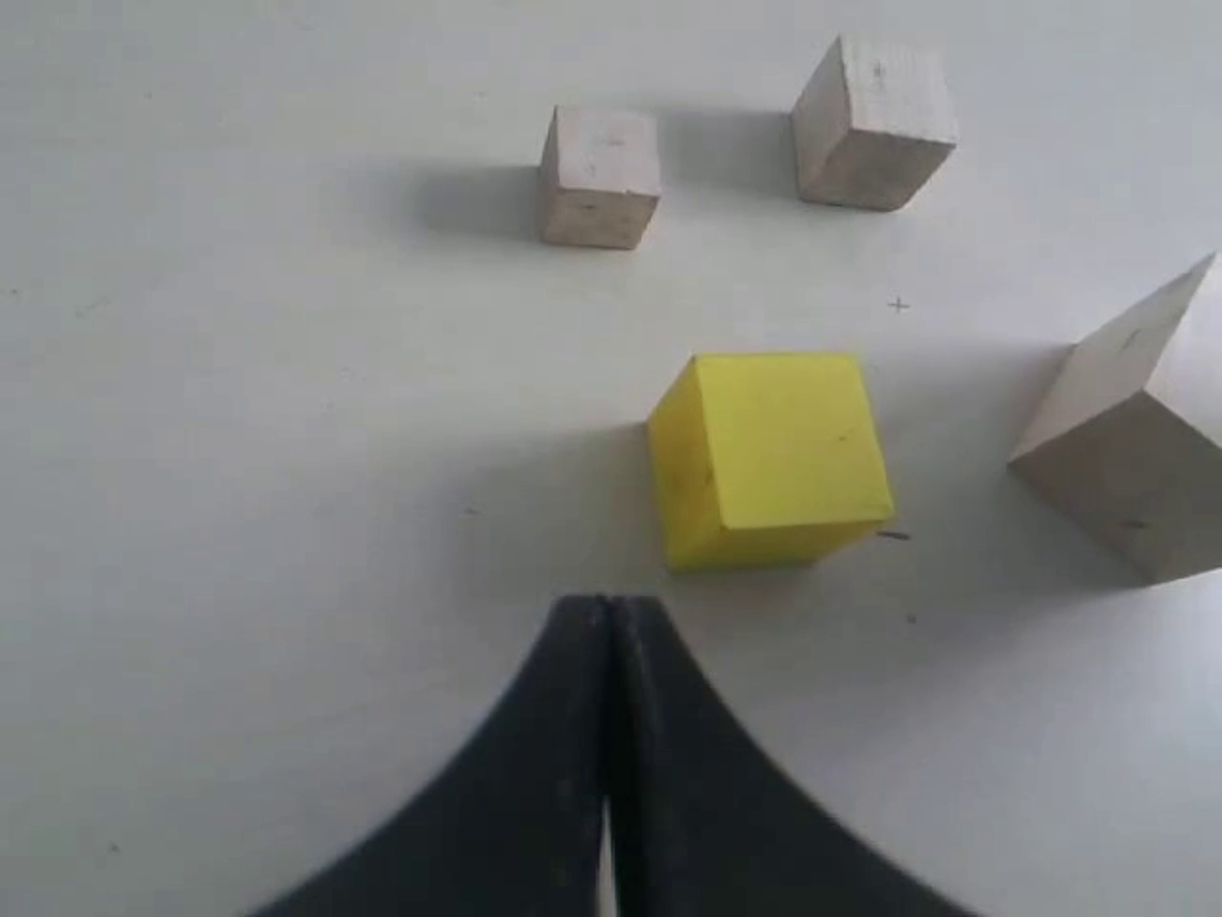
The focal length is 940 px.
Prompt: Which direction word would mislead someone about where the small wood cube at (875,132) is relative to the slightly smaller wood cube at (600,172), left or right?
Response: left

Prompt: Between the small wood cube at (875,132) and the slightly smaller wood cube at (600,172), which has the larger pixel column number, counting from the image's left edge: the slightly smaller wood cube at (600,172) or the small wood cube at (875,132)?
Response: the small wood cube

